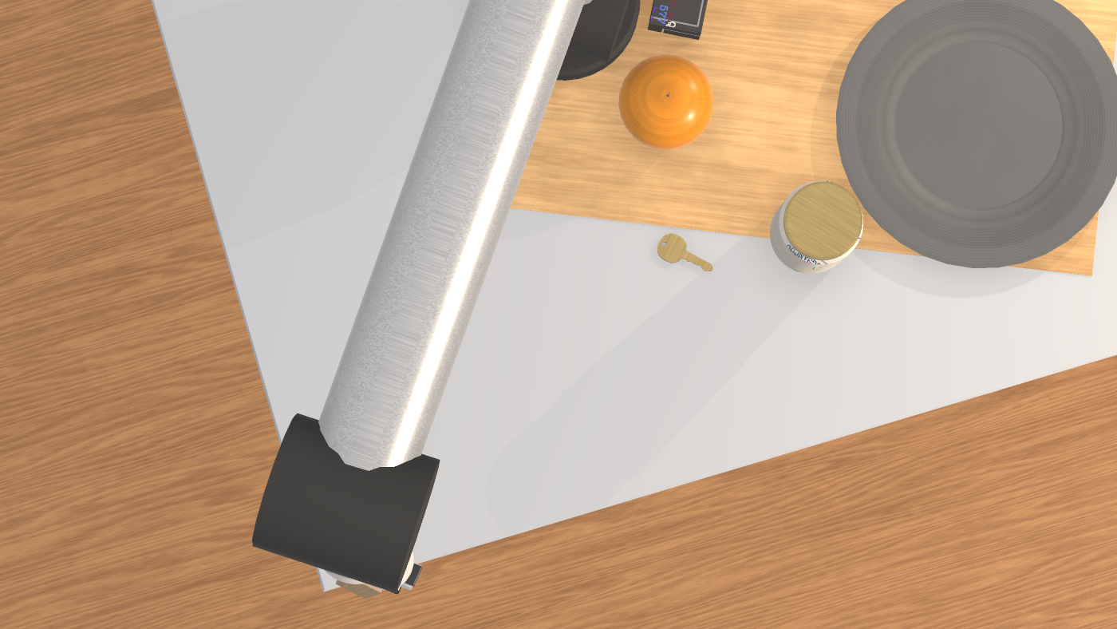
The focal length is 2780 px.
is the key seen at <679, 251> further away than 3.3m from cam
no
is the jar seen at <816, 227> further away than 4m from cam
no
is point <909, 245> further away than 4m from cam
no
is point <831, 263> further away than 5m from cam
no
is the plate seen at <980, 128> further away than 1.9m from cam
yes
